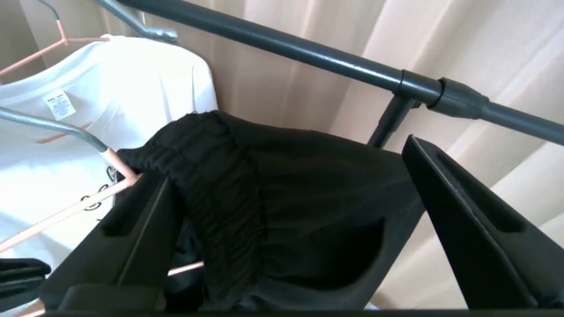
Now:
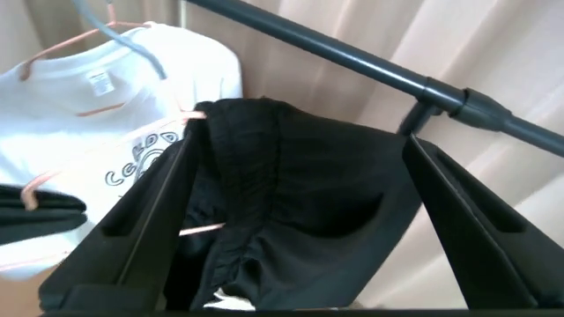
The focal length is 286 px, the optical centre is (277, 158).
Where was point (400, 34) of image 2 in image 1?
[370, 26]
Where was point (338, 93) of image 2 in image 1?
[314, 91]
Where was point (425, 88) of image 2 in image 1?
[401, 82]
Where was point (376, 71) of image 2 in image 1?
[350, 69]
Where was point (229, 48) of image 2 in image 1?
[197, 54]
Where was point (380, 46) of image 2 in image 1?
[351, 40]
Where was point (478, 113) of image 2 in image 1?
[455, 102]
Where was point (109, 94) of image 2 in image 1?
[71, 116]
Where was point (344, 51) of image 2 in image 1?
[314, 51]
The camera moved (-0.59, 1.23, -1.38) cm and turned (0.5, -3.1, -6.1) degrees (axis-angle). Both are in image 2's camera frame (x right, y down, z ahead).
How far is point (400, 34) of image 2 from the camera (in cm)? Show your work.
In image 1: (370, 26)
Lens distortion: small
Without the rotation = (370, 26) rotated by (-0.5, 3.1, 6.1) degrees = (401, 38)
Disparity in y = 38 - 34 = 4 px, too small to triangulate
Depth by eye ≈ 43.4 cm
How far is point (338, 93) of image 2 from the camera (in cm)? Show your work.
In image 1: (314, 91)
Lens distortion: small
Without the rotation = (314, 91) rotated by (-0.5, 3.1, 6.1) degrees = (337, 98)
Disparity in y = 98 - 93 = 5 px, too small to triangulate
Depth by eye ≈ 54.1 cm
